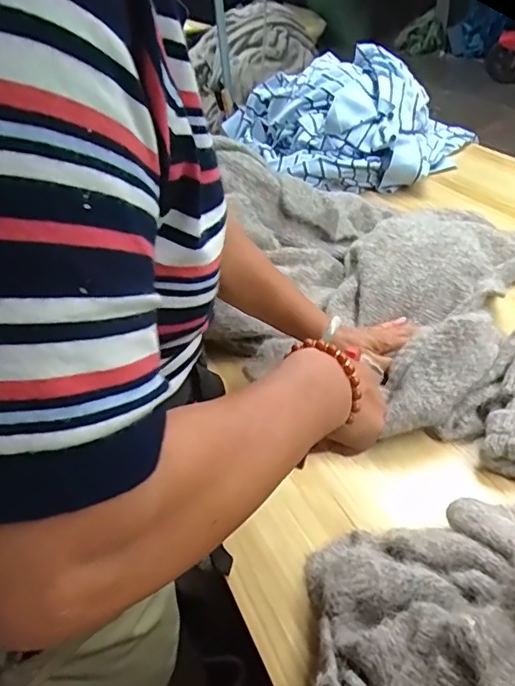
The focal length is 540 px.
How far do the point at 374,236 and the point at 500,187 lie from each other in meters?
0.519

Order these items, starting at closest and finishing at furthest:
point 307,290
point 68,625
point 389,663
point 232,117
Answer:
point 68,625
point 389,663
point 307,290
point 232,117

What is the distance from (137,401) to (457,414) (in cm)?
49.9

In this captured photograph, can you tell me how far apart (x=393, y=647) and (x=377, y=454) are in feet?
0.847

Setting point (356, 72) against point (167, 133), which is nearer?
point (167, 133)

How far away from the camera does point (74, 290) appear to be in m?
0.178

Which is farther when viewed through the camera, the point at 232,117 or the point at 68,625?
the point at 232,117

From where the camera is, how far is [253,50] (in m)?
2.570

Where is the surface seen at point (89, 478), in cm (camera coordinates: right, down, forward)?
(-6.4, 5.2, 20.6)

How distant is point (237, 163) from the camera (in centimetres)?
88.8

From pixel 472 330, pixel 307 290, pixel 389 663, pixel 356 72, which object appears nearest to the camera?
pixel 389 663

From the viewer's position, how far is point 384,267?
760 mm

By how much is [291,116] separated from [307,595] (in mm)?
1002

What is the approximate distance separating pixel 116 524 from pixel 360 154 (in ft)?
3.555

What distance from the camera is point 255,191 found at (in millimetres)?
877

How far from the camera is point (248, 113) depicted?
4.375 feet

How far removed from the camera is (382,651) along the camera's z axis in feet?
1.284

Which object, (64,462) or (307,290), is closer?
(64,462)

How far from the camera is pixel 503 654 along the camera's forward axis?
344mm

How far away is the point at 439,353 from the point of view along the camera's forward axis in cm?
60.8

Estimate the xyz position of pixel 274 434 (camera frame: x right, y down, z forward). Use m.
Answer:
(0.009, 0.050, 0.296)

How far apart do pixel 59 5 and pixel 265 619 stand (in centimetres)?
47.7

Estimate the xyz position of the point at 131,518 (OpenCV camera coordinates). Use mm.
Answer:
(-49, 69, 211)
